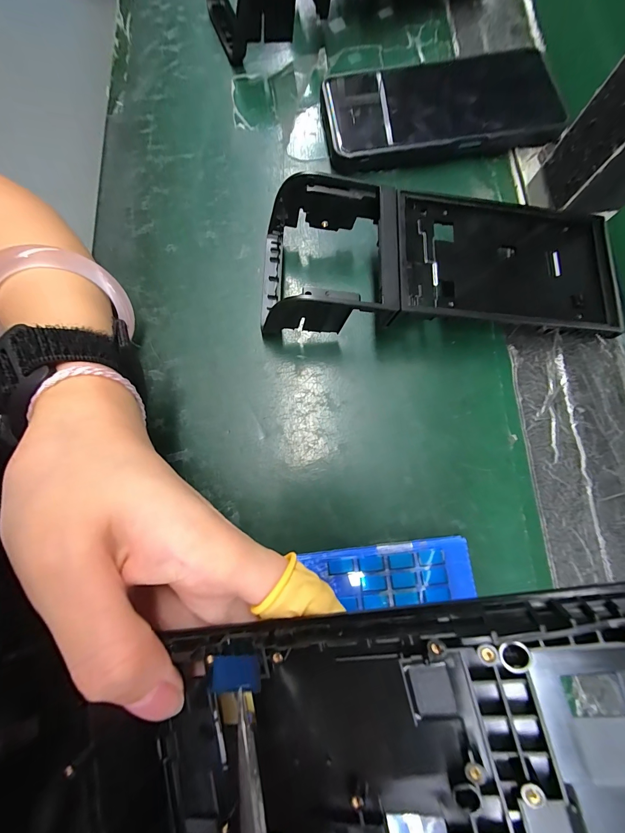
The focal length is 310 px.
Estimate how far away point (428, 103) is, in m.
0.222
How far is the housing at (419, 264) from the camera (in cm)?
18.4
